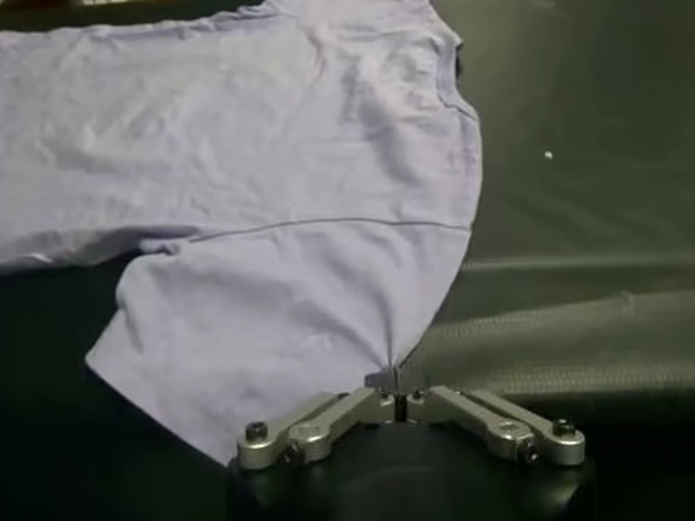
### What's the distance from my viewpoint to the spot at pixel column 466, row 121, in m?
0.358 m

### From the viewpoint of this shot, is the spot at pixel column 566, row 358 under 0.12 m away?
no

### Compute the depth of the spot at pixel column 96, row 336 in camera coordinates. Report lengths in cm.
27.8 cm

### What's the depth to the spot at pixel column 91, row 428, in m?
0.244 m

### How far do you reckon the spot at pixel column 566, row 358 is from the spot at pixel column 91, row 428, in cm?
24.6 cm

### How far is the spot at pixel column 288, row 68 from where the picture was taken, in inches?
17.8 in

